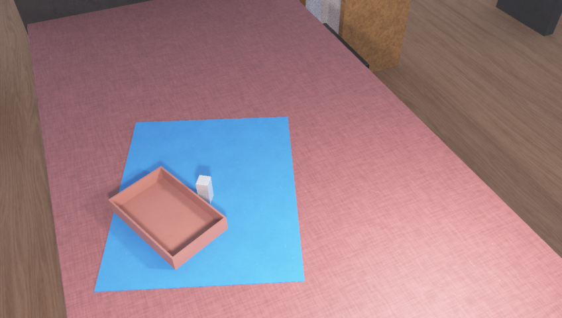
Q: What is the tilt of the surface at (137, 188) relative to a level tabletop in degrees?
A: 90
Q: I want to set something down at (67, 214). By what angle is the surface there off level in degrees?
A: 0
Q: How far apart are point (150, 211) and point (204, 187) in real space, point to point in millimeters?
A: 146
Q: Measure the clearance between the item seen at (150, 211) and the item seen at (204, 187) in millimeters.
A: 6
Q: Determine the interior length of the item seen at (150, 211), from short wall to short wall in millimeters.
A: 235
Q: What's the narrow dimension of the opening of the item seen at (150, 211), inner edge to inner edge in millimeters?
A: 144
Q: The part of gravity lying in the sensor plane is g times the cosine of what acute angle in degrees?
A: 44
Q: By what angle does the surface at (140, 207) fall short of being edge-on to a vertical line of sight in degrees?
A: 90
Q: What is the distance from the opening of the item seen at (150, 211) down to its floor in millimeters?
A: 36
